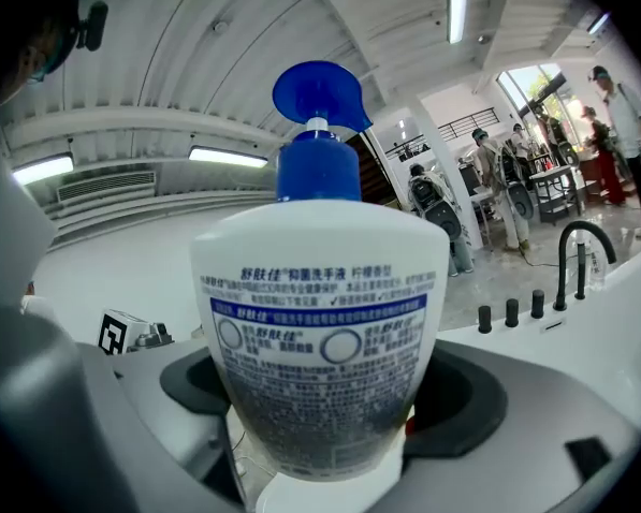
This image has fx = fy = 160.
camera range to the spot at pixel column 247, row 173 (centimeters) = 290.5
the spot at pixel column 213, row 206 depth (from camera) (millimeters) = 2690
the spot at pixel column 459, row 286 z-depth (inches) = 58.5
